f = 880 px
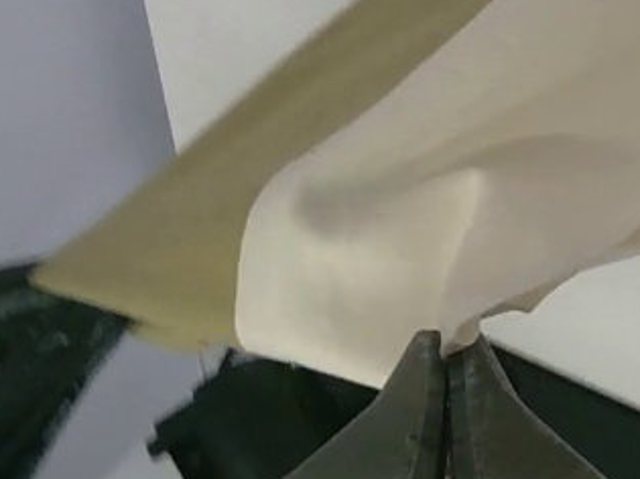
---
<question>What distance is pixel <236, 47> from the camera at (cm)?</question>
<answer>approx. 57.3 cm</answer>
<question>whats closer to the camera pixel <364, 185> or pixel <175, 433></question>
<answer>pixel <364, 185></answer>
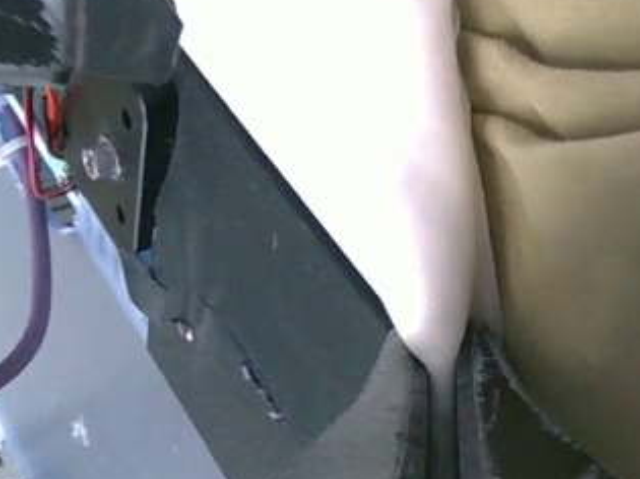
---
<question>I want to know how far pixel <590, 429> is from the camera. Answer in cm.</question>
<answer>approx. 12.9 cm</answer>
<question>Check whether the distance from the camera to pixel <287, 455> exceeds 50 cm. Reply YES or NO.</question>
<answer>NO</answer>
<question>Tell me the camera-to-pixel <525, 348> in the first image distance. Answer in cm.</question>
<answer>approx. 43.5 cm</answer>
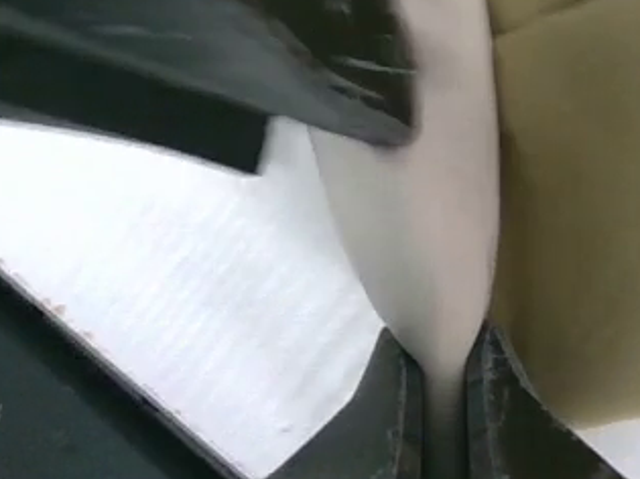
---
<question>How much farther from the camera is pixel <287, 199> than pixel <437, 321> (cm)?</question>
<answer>approx. 3.8 cm</answer>
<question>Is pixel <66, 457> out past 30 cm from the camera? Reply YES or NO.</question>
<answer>NO</answer>
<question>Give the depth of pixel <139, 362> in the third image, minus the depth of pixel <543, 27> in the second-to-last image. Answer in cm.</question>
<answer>6.0 cm</answer>
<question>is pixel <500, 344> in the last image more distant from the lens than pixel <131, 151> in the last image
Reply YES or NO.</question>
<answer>NO</answer>
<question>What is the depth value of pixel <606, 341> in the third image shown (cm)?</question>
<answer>approx. 14.7 cm</answer>
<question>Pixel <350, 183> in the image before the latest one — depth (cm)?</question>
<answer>approx. 17.9 cm</answer>
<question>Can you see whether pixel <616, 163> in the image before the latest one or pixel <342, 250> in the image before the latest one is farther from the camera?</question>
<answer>pixel <342, 250> in the image before the latest one</answer>
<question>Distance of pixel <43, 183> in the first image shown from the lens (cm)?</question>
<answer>approx. 71.3 cm</answer>
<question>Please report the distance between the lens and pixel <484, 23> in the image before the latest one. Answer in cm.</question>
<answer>approx. 12.8 cm</answer>
